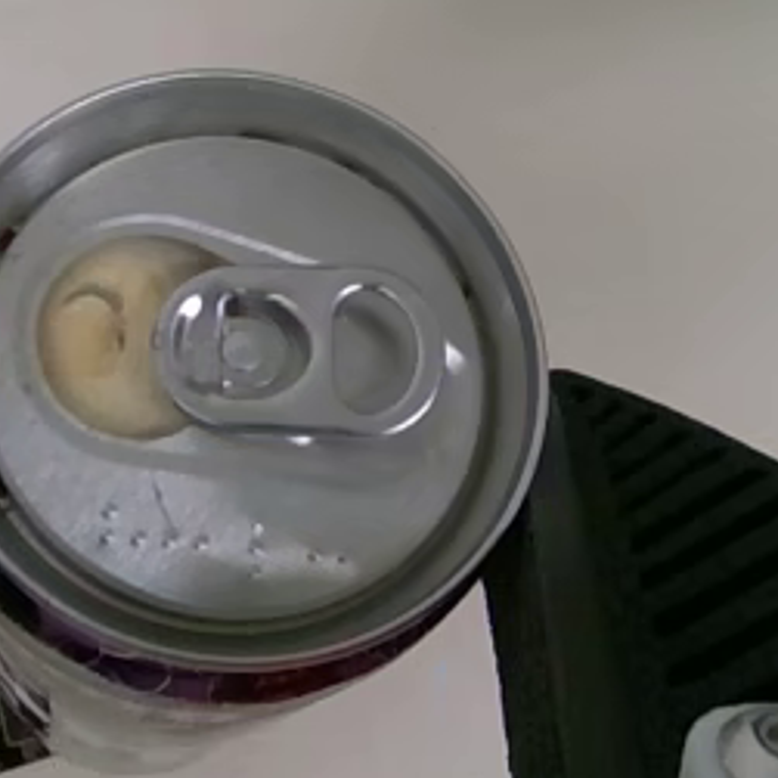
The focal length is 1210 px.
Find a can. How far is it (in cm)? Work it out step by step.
Location: (224, 354)
Opposite edges: (87, 100), (354, 676)
Size in the image = √((354 - 87)² + (676 - 100)²) = 635 px
Real size ≈ 5.8 cm
Distance = focal length · real size / size in the image = 1210 · 5.8 / 635 = 11.1 cm
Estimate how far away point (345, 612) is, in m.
0.103
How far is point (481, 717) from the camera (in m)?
0.276
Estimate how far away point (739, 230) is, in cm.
34.4
